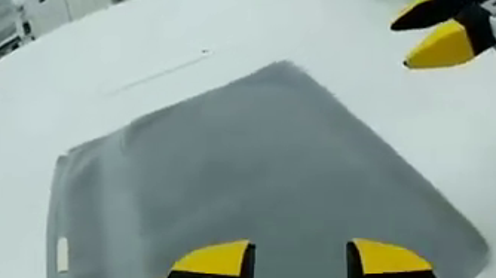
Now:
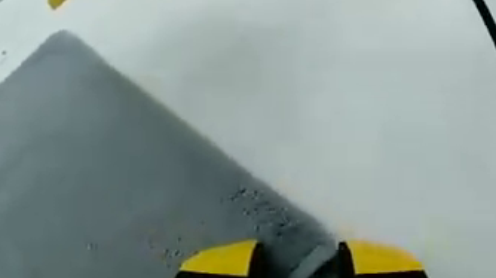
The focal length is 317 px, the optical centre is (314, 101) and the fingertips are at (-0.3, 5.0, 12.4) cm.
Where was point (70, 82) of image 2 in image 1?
[307, 114]
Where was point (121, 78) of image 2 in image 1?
[362, 125]
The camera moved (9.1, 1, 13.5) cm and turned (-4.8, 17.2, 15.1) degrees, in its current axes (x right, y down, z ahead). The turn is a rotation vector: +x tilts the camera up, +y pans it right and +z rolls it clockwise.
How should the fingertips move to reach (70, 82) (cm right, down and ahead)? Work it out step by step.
Match in image 1: (307, 114)
Lens distortion: too large to triangulate
Depth ~ 21.1 cm
Right of the camera ~ -20.9 cm
Down from the camera ~ -1.6 cm
Offset = (right, down, depth) - fingertips = (-20.9, -1.6, 21.1) - (-0.3, 5.0, 12.4) = (-20.6, -6.6, 8.7) cm
Between the fingers? no
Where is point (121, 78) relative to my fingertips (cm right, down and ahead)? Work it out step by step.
Match in image 1: (362, 125)
Lens distortion: too large to triangulate
Depth ~ 20.9 cm
Right of the camera ~ -14.8 cm
Down from the camera ~ -1.8 cm
Offset = (right, down, depth) - fingertips = (-14.8, -1.8, 20.9) - (-0.3, 5.0, 12.4) = (-14.5, -6.8, 8.5) cm
Between the fingers? no
